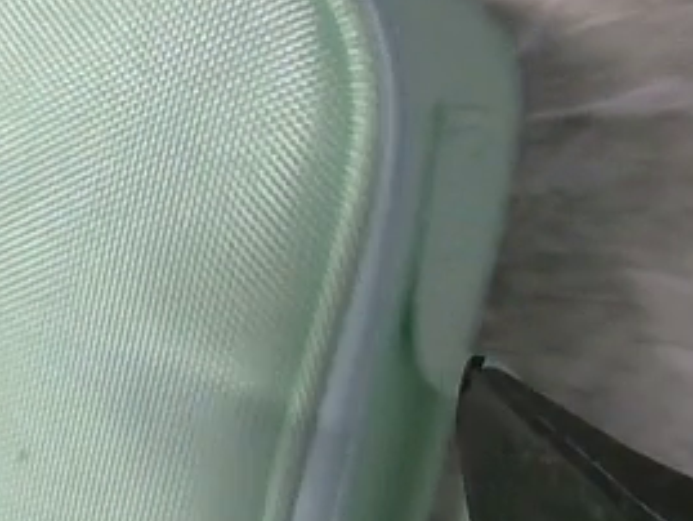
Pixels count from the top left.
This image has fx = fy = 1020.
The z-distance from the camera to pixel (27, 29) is 18 cm.
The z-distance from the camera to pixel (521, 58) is 25 cm.
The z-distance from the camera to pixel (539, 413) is 12 cm.
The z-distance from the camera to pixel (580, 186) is 25 cm.
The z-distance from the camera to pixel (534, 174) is 25 cm.
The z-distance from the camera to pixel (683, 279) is 24 cm.
